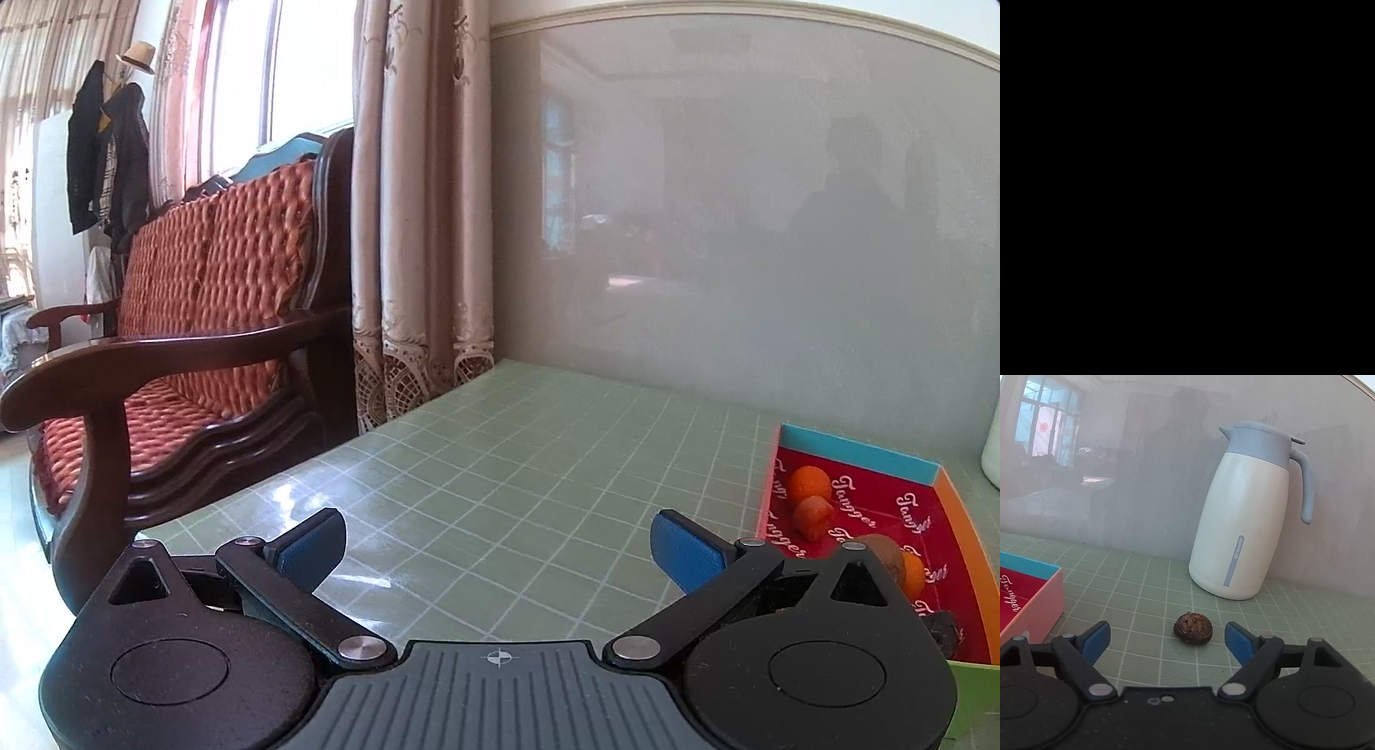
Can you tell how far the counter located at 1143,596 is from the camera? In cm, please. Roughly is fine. It's about 28 cm away.
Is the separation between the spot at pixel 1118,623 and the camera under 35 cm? yes
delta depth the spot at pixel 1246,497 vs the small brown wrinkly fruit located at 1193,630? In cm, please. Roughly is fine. 6 cm more distance.
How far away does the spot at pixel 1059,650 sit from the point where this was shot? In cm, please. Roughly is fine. Roughly 7 cm from the viewpoint.
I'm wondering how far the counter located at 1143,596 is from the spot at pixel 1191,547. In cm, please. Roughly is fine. Looks like 16 cm.
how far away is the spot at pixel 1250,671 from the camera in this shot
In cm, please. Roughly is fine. It's 6 cm away.
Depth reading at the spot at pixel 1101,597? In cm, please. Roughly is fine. Its depth is about 26 cm.
